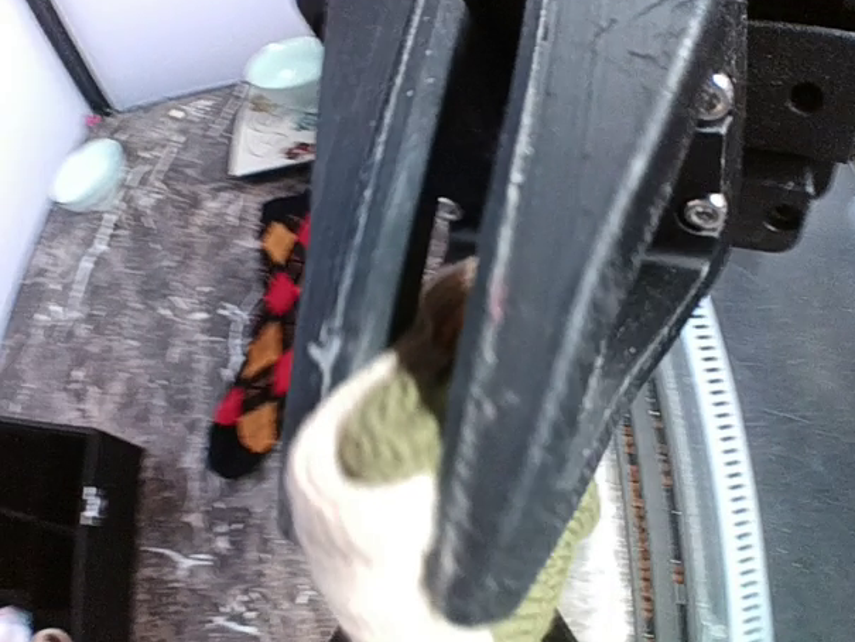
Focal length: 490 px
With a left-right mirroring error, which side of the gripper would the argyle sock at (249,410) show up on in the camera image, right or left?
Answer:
Right.
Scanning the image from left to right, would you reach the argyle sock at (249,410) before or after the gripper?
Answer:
Before.
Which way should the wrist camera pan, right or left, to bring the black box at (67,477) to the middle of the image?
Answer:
Left.
